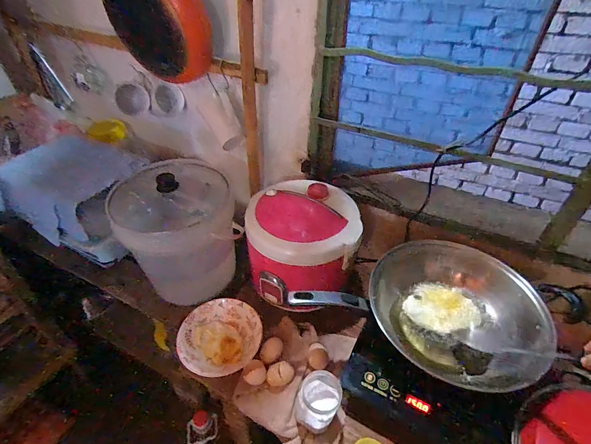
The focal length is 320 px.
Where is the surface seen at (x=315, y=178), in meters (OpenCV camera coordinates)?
(0.057, -0.122, 0.904)

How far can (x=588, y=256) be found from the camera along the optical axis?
2.585 feet

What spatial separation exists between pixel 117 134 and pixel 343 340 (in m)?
1.02

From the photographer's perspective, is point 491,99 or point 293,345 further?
point 491,99

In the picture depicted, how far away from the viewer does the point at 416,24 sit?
149.9 cm

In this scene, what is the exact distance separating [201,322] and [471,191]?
1625mm

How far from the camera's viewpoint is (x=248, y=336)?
726 mm

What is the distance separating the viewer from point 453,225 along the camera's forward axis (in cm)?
86.2

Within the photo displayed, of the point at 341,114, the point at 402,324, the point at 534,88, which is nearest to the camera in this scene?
the point at 402,324

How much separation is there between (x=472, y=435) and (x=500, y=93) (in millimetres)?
1449

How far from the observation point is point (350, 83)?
71.00 inches

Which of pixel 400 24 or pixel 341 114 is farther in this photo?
pixel 341 114

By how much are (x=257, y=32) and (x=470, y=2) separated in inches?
45.95

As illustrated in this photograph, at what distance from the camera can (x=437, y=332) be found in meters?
0.67

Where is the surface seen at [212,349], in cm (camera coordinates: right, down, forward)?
(-18.4, 28.0, 71.0)

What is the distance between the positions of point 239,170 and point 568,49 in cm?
140.3

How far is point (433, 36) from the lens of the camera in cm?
149.6

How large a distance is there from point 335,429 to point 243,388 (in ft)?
0.63

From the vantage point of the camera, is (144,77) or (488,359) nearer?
(488,359)

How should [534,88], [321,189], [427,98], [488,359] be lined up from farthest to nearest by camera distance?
[427,98]
[534,88]
[321,189]
[488,359]

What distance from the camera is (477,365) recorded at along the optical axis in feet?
2.01

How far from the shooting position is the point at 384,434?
0.58 meters

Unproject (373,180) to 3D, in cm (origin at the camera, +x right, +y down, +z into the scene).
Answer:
(23.0, -12.3, 96.3)
